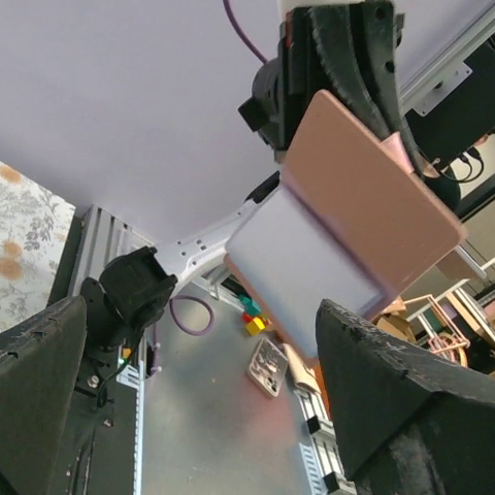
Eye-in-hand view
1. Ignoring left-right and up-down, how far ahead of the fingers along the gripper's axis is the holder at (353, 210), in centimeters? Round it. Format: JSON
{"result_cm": 7}
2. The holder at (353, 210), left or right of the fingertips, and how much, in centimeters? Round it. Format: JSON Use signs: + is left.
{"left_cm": -7}
